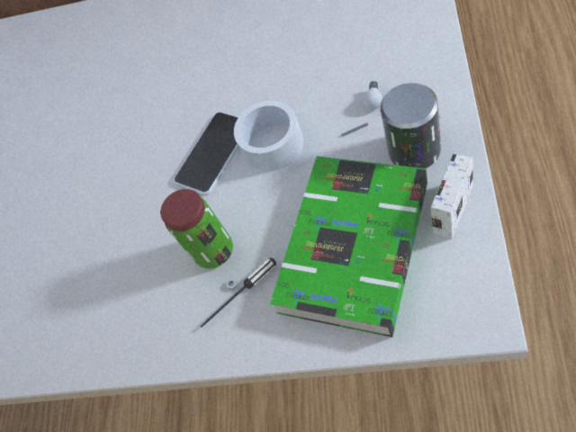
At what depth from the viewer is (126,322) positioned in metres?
0.914

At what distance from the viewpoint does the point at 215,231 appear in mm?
863

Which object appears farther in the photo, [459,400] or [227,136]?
[459,400]

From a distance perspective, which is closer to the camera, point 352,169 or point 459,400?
point 352,169

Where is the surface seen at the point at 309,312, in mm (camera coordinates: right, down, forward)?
(27, 122, 829)

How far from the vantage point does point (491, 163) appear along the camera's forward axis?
6.080 ft

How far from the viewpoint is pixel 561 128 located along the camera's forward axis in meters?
1.855

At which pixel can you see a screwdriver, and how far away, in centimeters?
(249, 282), 88.3 centimeters

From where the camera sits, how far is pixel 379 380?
1.635 metres

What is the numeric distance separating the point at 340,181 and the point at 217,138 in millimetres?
234

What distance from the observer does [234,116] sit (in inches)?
40.88

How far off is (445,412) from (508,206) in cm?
58.4

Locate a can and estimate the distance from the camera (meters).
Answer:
(411, 125), 0.829 meters

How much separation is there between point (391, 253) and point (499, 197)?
1070mm

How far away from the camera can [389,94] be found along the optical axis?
0.858 m

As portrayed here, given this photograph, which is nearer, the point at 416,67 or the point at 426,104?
the point at 426,104

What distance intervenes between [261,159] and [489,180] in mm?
321

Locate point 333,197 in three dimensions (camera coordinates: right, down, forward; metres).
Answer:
(0.062, -0.025, 0.891)

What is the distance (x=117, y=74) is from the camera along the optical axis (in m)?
1.161
